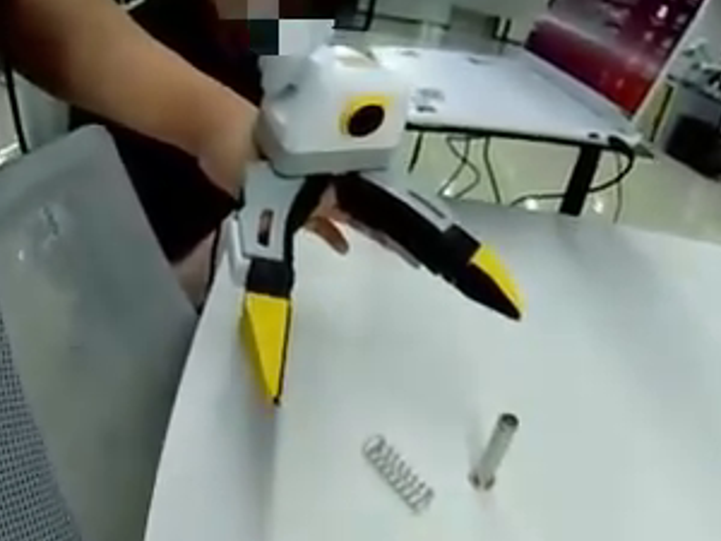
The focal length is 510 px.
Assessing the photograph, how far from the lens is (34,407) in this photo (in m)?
0.22

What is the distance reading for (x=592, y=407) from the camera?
0.35 meters

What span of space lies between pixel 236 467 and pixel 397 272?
0.25m

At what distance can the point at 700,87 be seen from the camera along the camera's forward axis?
160.38 inches

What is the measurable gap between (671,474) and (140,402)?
1.226 ft

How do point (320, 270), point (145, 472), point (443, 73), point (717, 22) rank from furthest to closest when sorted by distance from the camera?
point (717, 22) > point (443, 73) > point (320, 270) > point (145, 472)

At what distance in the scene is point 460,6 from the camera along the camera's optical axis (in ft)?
16.75

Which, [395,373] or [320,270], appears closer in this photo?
[395,373]

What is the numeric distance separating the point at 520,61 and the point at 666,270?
1.284 feet

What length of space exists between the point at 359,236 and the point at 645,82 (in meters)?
0.34

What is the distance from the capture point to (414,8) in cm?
519.2

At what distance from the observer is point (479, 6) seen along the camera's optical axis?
16.633 feet

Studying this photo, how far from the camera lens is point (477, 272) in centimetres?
29.5

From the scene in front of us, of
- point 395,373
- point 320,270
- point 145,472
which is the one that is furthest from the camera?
point 320,270

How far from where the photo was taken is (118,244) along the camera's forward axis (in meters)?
0.32

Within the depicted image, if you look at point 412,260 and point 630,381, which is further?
point 630,381

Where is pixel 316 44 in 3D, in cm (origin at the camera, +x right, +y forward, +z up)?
(-2.7, 25.4, 12.1)

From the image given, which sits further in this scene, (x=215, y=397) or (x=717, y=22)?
(x=717, y=22)

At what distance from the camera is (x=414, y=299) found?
443mm

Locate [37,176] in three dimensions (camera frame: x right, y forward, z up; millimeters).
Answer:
(-191, 253, 61)

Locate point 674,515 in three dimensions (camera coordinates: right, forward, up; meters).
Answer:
(0.206, 0.264, -0.160)

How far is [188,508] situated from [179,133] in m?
0.23

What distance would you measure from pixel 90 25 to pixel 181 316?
0.23 m
